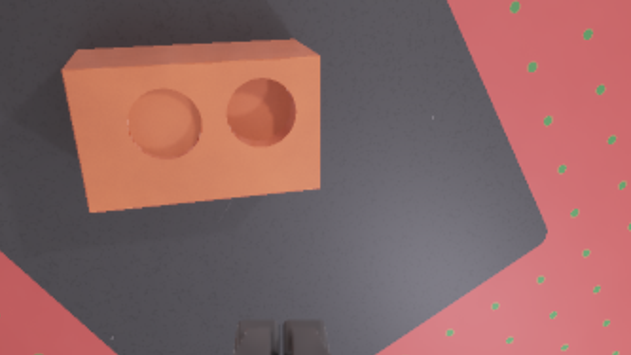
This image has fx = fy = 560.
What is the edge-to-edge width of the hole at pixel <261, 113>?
About 1.3 in
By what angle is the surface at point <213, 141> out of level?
About 0°
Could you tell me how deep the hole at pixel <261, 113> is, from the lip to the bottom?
About 0.5 in
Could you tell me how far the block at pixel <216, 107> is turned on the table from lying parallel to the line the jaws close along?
About 2°
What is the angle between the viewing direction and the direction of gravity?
About 26°
